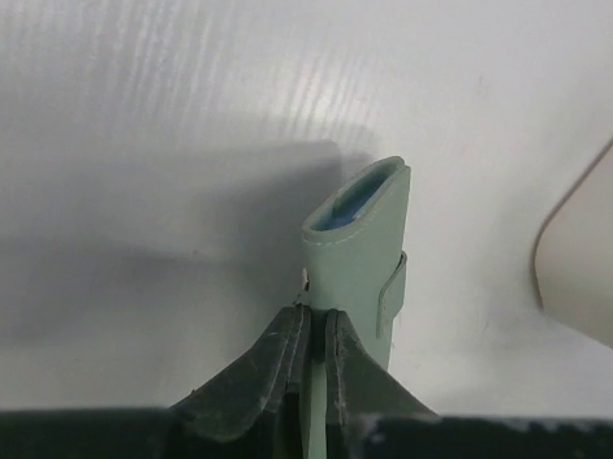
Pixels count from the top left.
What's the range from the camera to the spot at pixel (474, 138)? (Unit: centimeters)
It's about 25.3 cm away.

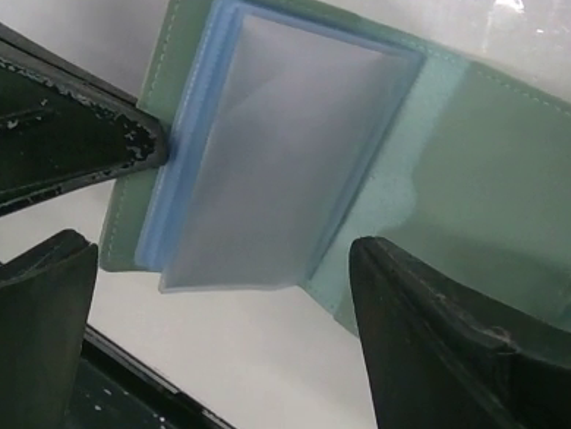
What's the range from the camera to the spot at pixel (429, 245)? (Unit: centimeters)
It's about 20.3 cm away.

